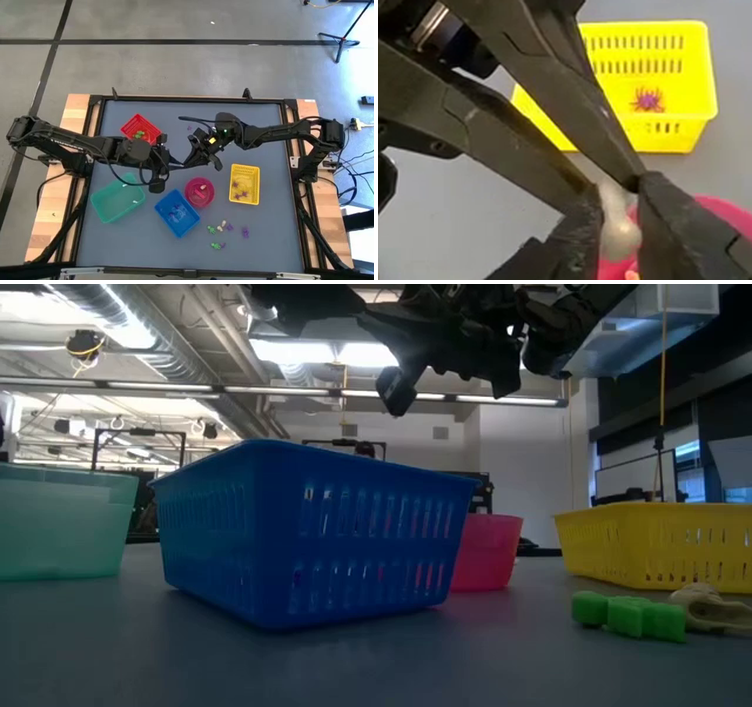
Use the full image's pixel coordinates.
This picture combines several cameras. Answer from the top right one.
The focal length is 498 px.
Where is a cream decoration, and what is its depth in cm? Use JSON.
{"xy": [623, 237], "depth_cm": 9.2}
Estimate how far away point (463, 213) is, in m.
0.390
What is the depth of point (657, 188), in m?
0.093
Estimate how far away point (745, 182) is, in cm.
37.6
